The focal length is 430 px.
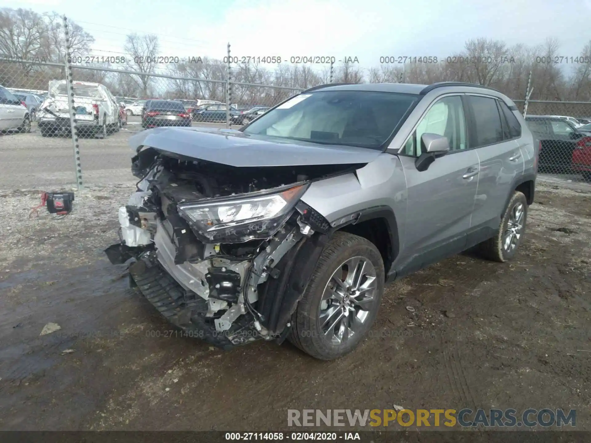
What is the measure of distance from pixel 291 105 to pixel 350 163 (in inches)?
71.5

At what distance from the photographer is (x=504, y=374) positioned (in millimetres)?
2938

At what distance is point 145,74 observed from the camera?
752cm

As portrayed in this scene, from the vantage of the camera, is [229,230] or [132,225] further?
[132,225]

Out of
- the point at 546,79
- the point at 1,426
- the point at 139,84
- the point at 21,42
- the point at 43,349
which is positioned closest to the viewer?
the point at 1,426

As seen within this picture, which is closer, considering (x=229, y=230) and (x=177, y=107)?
(x=229, y=230)

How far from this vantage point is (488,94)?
14.8ft

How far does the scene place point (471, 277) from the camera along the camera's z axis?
15.1ft

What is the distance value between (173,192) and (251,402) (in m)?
1.44

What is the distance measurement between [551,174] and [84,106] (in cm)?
1275

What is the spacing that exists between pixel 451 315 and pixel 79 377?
293 cm

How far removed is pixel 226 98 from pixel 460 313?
260 inches

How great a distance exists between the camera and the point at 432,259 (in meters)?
3.73

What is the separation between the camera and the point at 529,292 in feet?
14.0

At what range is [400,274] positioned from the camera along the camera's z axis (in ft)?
11.3

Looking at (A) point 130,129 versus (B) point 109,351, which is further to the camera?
(A) point 130,129

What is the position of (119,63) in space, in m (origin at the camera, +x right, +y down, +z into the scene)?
(-3.53, -3.17, 8.58)

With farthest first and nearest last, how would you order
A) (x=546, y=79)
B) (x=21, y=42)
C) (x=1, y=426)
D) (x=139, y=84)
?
(x=546, y=79) > (x=21, y=42) > (x=139, y=84) > (x=1, y=426)

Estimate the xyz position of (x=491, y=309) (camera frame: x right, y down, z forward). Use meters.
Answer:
(1.78, 0.80, 3.89)

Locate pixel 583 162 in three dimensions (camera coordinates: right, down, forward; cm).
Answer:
(743, -153, 1105)

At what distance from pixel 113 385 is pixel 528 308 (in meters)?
3.52

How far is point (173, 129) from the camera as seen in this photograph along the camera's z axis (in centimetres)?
335

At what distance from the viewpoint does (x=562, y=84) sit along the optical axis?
2694 cm
